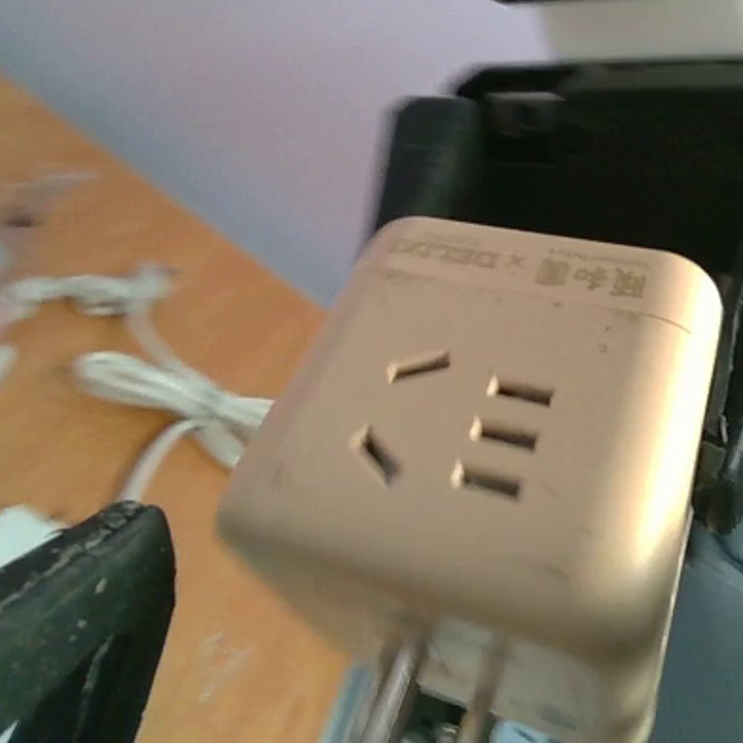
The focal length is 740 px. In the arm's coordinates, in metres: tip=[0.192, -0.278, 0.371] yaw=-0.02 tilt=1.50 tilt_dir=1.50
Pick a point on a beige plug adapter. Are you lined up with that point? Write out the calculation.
Beige plug adapter: at (463, 486)
Spot straight below the gripper: (472, 545)
Offset right in the picture ≈ -0.008 m
Offset up in the picture ≈ -0.001 m
Picture right, in the arm's axes = (cos(yaw), sin(yaw)) = (cos(-0.02), sin(-0.02)) = (1.000, -0.020)
Picture up, in the arm's axes = (-sin(yaw), cos(yaw)) = (0.020, 1.000)
Move = offset right * picture right + offset up * picture up = -0.008 * (1.000, -0.020) + (-0.001) * (0.020, 1.000) = (-0.008, -0.001) m
Target = tip + move = (0.192, -0.278) + (-0.008, -0.001) = (0.184, -0.279) m
Distance to move = sqrt((-0.008)^2 + (-0.001)^2) = 0.008 m
Lined up (within 0.02 m)? 0.008 < 0.02, so yes
